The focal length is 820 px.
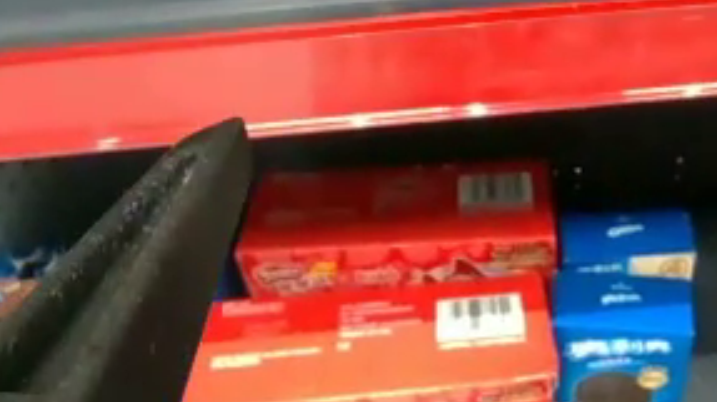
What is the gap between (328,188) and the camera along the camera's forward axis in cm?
64.7

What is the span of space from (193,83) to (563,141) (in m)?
0.463

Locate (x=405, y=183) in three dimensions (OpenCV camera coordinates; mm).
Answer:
(37, -13, 638)

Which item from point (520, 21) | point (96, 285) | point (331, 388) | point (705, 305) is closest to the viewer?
point (96, 285)

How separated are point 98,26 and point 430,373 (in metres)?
0.288

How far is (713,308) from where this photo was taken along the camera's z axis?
673 mm

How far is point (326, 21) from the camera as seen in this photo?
1.051 feet

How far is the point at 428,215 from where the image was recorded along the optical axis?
0.611m

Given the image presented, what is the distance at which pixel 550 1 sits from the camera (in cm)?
30.8

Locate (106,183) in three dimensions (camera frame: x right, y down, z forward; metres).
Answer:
(-0.215, -0.015, 0.778)

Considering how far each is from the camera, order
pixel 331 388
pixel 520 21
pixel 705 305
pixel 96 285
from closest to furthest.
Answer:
pixel 96 285
pixel 520 21
pixel 331 388
pixel 705 305

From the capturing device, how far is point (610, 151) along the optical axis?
72.8 centimetres

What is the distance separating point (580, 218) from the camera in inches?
23.68

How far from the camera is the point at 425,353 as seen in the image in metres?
0.524

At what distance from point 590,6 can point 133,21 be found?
0.553ft

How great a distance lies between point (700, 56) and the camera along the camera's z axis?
0.304 m

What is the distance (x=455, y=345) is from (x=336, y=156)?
254 mm

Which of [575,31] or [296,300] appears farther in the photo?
[296,300]

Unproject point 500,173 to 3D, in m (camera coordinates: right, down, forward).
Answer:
(0.109, -0.020, 0.628)

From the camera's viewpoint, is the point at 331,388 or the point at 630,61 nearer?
the point at 630,61

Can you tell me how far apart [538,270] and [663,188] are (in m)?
0.241

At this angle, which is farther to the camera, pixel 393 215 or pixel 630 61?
pixel 393 215

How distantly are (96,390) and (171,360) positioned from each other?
19mm
